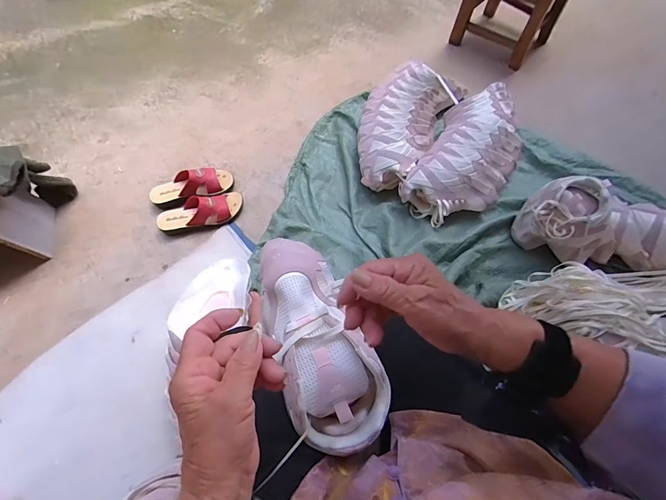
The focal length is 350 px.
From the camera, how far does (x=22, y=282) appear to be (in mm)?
908

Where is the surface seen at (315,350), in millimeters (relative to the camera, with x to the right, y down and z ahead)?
(-20, 116, 402)

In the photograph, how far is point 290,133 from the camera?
1.148 meters

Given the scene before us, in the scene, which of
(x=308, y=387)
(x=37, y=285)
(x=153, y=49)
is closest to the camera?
(x=308, y=387)

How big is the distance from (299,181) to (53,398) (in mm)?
793

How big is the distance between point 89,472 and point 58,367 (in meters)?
0.241

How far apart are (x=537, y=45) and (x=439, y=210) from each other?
41.83 inches

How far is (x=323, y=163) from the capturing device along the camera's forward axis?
1074 mm

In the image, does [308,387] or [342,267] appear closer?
[308,387]

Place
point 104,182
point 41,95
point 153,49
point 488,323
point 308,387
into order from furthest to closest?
point 153,49
point 41,95
point 104,182
point 308,387
point 488,323

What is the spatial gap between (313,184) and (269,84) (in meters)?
0.516

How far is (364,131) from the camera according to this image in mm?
1018

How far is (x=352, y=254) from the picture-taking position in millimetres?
917

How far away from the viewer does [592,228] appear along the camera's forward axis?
76.6 centimetres

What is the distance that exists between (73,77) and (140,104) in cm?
34.2

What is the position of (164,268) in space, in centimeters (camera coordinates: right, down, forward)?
(-44.0, 4.9, 91.2)

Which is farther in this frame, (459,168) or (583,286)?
(459,168)

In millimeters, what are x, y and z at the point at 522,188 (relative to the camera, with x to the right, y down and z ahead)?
(591, -192, 1089)

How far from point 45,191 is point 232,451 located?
1.116 m

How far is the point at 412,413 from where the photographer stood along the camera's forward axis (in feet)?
1.358

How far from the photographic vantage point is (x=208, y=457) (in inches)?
8.67

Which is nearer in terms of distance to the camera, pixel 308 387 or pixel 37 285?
pixel 308 387

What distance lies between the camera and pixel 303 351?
0.403m
